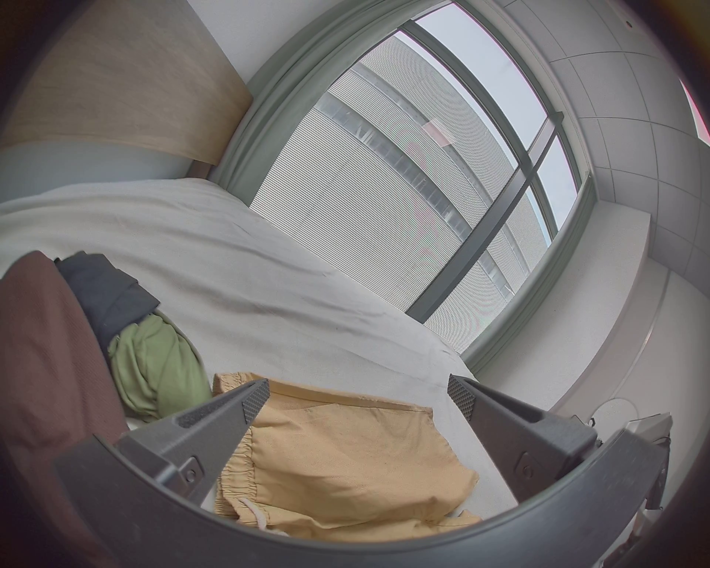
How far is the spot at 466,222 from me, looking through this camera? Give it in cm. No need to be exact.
Roughly 129 cm from the viewpoint.
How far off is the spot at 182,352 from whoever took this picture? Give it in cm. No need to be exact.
The camera is 15 cm from the spot at 182,352.
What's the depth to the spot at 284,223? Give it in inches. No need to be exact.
About 41 in from the camera.
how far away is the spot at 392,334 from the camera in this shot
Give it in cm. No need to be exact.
It's about 76 cm away.
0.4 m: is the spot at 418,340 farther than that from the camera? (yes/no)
yes
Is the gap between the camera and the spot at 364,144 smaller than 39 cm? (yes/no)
no
